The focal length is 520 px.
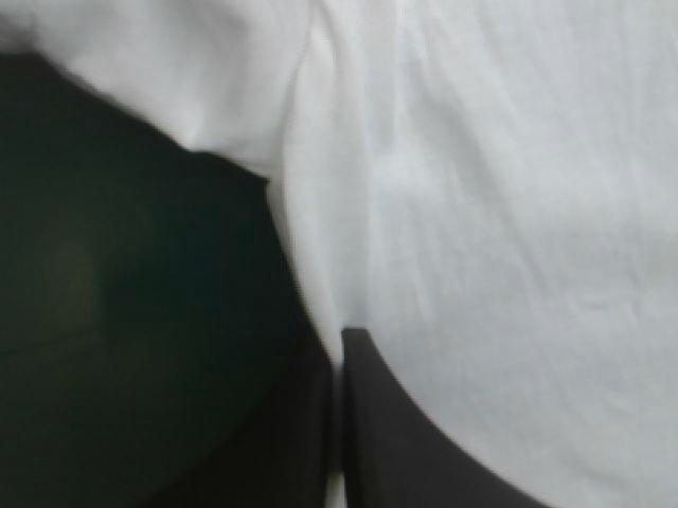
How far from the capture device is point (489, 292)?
0.128 metres

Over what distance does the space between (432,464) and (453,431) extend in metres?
0.068

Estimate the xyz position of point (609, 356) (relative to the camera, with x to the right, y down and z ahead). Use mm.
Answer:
(69, 32, 133)

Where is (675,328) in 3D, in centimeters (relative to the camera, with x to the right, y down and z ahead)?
(8.5, 2.5, 13.2)

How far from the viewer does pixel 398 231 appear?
12.1 centimetres

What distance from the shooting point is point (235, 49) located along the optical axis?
0.337 ft

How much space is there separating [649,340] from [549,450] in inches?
1.48

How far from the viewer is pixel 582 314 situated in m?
0.132

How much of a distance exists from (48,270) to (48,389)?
0.027 metres

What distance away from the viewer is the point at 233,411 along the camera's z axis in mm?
118

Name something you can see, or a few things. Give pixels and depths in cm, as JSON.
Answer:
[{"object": "T-shirt", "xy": [499, 192], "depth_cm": 12.2}]

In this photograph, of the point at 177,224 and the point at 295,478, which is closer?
the point at 295,478

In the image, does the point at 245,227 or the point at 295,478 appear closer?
the point at 295,478

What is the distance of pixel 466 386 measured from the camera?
13.0 centimetres

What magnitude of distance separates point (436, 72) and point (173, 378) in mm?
89

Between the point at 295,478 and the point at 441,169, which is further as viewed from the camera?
the point at 441,169

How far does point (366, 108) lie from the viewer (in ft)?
0.370

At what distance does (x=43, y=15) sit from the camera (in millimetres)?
95
